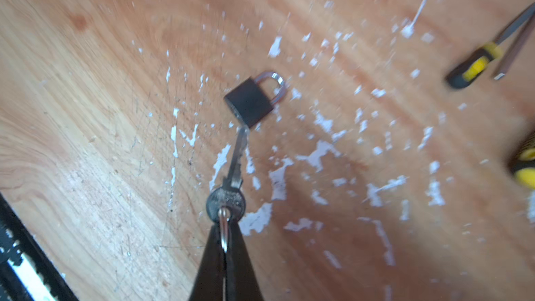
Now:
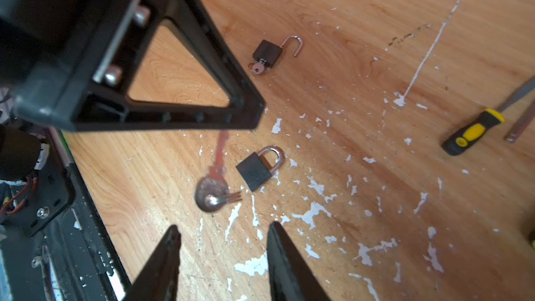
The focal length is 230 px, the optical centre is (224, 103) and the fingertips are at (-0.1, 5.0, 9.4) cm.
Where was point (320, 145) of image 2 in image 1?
[327, 73]
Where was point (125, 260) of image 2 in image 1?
[44, 238]
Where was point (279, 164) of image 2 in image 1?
[280, 95]
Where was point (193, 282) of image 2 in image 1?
[164, 254]
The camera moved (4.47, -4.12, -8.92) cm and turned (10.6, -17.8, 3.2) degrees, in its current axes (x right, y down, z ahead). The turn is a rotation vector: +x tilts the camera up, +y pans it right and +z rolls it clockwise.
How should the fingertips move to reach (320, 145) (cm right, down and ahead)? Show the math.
Match in image 1: (327, 73)
Lens distortion: small
With the camera's turn undone = (327, 73) rotated by (-10.6, 17.8, -3.2) degrees = (428, 105)
Parallax in x = 428 - 320 = 108 px
Pixels from centre = 428 - 224 = 204 px
Depth = (focal length · move right - pixels from centre · move ahead) / parallax = (230 · 4.47 - 204 · (-8.92)) / 108 = (1028.1 - (-1819.68)) / 108 = 2847.78 / 108 = 26.4 cm
Right of the camera ≈ 11.0 cm
Down from the camera ≈ 4.5 cm
Offset = (right, down, depth) - fingertips = (11.0, 4.5, 26.4) - (-0.1, 5.0, 9.4) = (11.1, -0.5, 17.0) cm
Between the fingers? no
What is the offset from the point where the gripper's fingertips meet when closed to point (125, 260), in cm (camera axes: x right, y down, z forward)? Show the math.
Match in image 1: (44, 238)
Lens distortion: small, but non-square pixels can throw off triangulation
Estimated depth ≈ 25.8 cm
Right of the camera ≈ -11.2 cm
Down from the camera ≈ 16.5 cm
Offset = (right, down, depth) - fingertips = (-11.2, 16.5, 25.8) - (-0.1, 5.0, 9.4) = (-11.1, 11.5, 16.4) cm
Between the fingers? no
